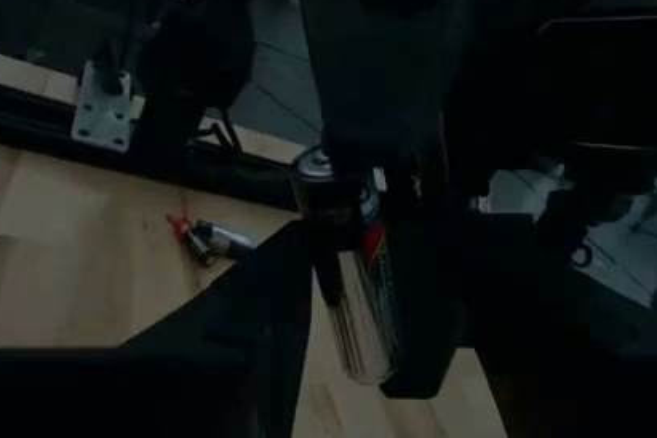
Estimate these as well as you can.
Give me the width of the silvery battery, please. (Unit: cm)
It's about 1.3 cm across.
Could you estimate how far the silvery battery is from the camera, in cm?
About 9.0 cm from the camera.
